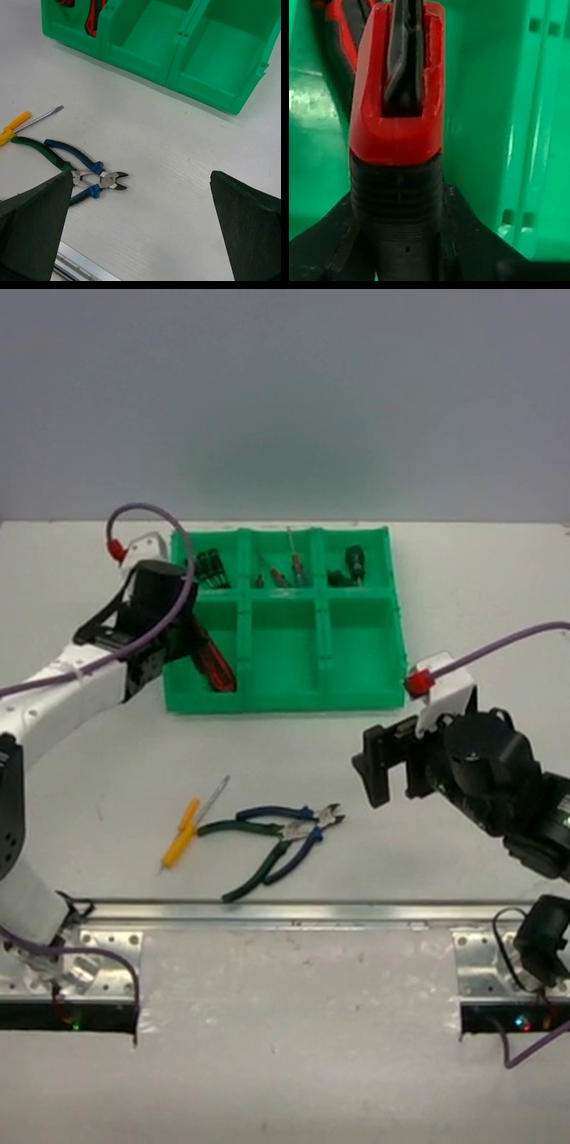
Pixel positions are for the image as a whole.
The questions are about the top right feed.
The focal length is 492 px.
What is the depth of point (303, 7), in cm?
25.8
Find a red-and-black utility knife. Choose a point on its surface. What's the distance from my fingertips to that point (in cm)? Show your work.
Where the fingertips would meet: pixel (405, 192), depth ≈ 14.9 cm
Red-and-black utility knife: pixel (396, 75), depth ≈ 8.6 cm
Ahead = object depth - fingertip depth = 8.6 - 14.9 = -6.3 cm
Right of the fingertips ≈ 0.1 cm
Down from the fingertips ≈ -2.7 cm
Total distance = √(ahead² + right² + down²) = √((-6.3)² + 0.1² + (-2.7)²) = 6.9 cm
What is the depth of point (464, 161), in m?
0.255
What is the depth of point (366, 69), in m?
0.093
